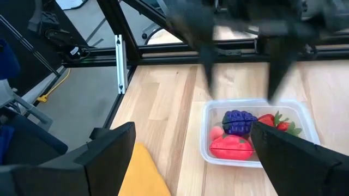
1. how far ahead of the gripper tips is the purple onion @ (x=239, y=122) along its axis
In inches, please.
6.9
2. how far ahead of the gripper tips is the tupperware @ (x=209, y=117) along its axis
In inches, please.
8.1
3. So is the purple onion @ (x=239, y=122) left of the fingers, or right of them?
right
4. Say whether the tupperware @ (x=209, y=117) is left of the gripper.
no
